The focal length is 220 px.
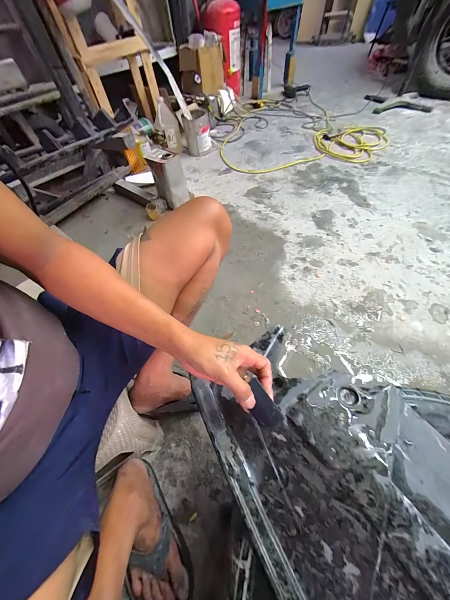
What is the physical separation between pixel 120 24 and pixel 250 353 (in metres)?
1.970

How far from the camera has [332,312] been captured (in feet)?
2.440

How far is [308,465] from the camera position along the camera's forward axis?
0.325 metres

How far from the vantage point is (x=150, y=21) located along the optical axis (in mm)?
1098

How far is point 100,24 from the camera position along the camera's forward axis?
1.371m

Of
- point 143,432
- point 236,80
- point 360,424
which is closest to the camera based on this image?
point 360,424

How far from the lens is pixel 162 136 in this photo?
1428 millimetres

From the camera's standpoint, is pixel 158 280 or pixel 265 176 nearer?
pixel 158 280

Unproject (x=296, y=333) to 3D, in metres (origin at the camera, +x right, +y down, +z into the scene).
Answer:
(0.227, 0.106, 0.703)

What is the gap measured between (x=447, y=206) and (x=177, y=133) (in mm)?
1572

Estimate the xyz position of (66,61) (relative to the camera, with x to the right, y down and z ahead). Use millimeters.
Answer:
(-821, -1239, 1152)

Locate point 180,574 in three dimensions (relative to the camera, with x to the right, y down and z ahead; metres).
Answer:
(-0.084, 0.511, 0.413)

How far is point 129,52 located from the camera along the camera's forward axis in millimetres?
1361

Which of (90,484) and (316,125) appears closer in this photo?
(90,484)

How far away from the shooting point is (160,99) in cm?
132.3

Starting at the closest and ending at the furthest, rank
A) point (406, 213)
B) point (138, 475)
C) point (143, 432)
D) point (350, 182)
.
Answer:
point (138, 475) < point (143, 432) < point (406, 213) < point (350, 182)

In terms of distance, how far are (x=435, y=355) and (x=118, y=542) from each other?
84.7cm

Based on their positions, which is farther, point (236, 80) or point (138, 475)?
point (236, 80)

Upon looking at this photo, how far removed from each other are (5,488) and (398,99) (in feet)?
9.201

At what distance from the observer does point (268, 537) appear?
29.5 centimetres

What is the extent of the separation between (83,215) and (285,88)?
216.8 centimetres

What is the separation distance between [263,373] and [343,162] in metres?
1.462

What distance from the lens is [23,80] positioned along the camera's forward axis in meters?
1.073
